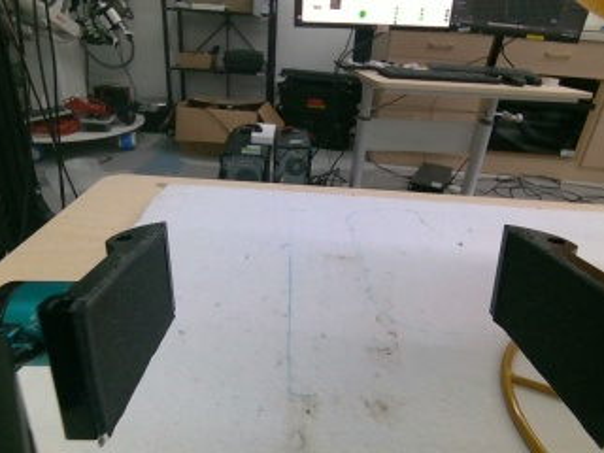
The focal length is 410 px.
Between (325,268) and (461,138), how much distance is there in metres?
1.856

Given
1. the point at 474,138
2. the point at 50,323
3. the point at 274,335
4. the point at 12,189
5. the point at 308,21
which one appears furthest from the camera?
the point at 474,138

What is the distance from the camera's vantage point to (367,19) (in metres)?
1.594

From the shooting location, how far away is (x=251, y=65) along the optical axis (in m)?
2.909

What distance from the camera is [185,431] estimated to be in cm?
18.0

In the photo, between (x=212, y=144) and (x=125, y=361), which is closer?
(x=125, y=361)

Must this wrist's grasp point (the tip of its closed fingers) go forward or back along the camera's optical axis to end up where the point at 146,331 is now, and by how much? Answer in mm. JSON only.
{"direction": "back", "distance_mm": 32}

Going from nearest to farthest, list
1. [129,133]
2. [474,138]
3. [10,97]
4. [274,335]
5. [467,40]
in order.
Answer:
1. [274,335]
2. [10,97]
3. [474,138]
4. [467,40]
5. [129,133]

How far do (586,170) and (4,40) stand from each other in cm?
305.5

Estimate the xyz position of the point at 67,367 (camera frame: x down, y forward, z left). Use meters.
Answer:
(0.022, 0.062, 0.036)

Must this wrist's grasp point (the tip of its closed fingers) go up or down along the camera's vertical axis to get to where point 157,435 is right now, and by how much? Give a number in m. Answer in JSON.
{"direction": "down", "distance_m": 0.084}

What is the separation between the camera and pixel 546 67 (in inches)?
95.22

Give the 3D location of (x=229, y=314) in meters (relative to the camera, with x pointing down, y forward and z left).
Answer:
(0.055, 0.255, 0.045)

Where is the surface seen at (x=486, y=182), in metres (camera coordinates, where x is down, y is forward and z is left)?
(-0.275, 2.562, -1.140)

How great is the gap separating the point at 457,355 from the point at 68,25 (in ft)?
8.945

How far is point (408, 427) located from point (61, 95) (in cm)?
297.0

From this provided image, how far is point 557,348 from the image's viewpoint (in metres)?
0.083

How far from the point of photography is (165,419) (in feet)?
0.605

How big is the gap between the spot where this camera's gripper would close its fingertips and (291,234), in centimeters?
24.0

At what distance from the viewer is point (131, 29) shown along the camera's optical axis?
9.488ft

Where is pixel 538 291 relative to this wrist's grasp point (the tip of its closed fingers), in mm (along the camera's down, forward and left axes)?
(6, -25, -44)

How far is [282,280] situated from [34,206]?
3.705ft

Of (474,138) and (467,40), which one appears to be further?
(467,40)

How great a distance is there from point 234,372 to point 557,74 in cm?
287.4

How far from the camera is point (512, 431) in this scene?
191 millimetres

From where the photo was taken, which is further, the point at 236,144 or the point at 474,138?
the point at 474,138

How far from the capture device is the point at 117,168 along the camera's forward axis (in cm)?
230.3
